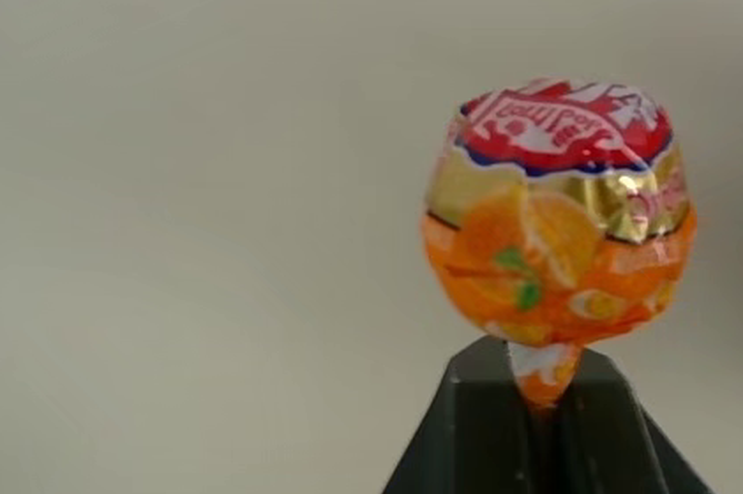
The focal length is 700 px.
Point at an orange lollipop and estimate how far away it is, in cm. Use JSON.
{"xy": [556, 228], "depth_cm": 6.9}
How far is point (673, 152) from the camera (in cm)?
7.6
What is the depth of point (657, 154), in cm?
7.4
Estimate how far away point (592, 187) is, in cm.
6.9
